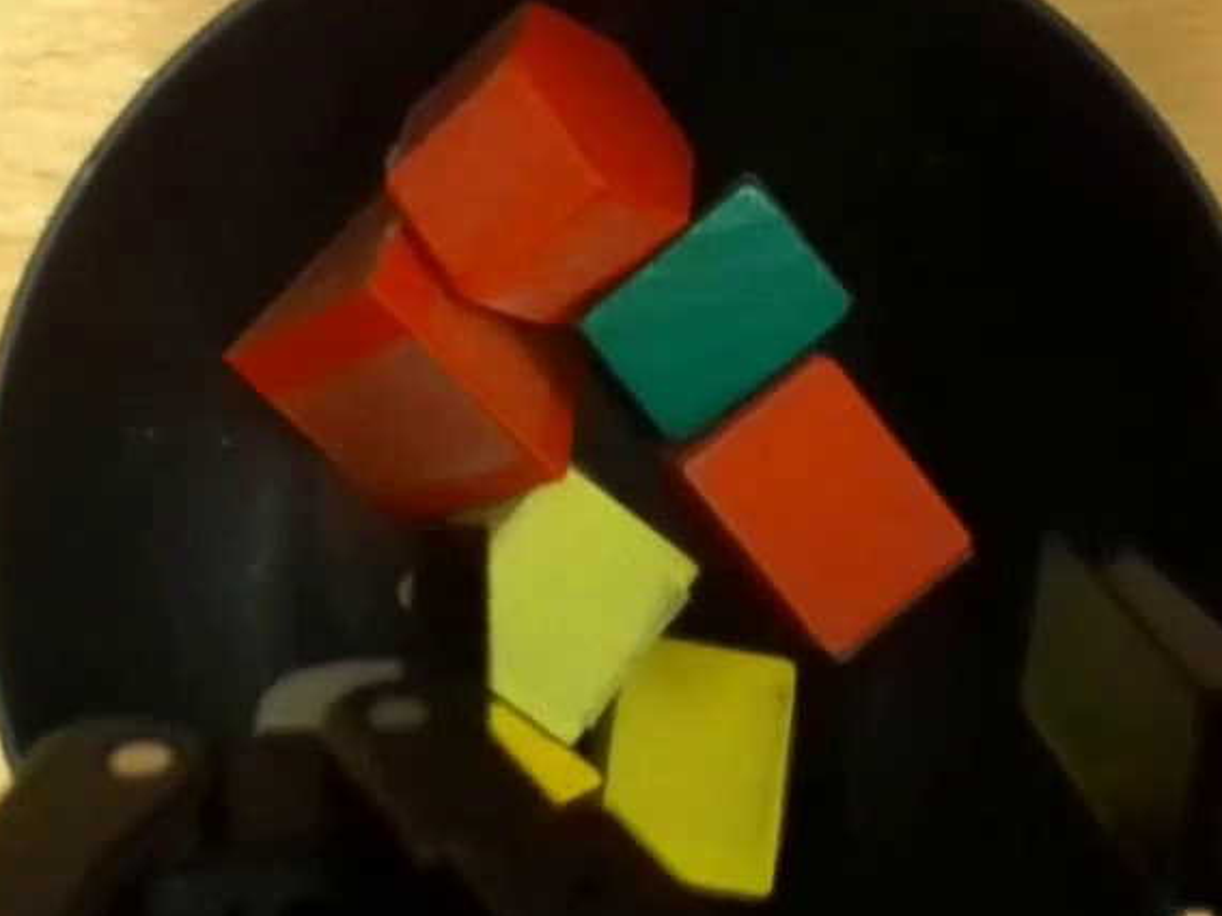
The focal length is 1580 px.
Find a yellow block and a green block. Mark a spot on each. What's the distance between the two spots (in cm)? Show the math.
Yellow block: pixel (705, 761), depth ~ 23.5 cm
Green block: pixel (712, 311), depth ~ 22.4 cm
Gap in the image plane ~ 6.6 cm
Depth gap = 23.5 - 22.4 = 1.1 cm
Straight-line distance = sqrt(gap in the image plane**2 + depth gap**2) = sqrt(6.6**2 + 1.1**2) = 6.7 cm
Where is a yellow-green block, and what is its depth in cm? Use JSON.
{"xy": [582, 604], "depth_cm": 22.6}
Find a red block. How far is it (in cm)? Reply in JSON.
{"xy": [544, 169], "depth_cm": 20.9}
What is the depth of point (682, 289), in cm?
22.4
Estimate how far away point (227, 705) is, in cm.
23.2
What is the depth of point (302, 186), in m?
0.223
